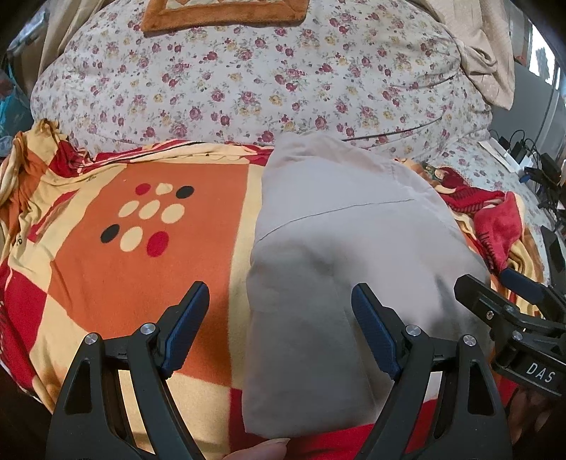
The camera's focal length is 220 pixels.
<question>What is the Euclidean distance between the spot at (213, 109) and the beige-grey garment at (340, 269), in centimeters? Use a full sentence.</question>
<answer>distance from the spot at (213, 109) to the beige-grey garment at (340, 269) is roughly 40.0 centimeters</answer>
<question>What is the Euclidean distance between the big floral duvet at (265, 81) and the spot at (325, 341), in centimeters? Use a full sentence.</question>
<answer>distance from the big floral duvet at (265, 81) to the spot at (325, 341) is roughly 45.5 centimeters</answer>
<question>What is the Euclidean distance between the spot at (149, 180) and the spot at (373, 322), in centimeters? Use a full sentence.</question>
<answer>distance from the spot at (149, 180) to the spot at (373, 322) is roughly 36.4 centimeters</answer>
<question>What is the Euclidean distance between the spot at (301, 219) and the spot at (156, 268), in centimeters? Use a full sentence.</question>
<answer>distance from the spot at (301, 219) to the spot at (156, 268) is roughly 14.7 centimeters</answer>
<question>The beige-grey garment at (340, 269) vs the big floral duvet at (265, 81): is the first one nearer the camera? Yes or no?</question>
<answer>Yes.</answer>
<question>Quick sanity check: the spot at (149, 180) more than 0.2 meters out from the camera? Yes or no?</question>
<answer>Yes.</answer>
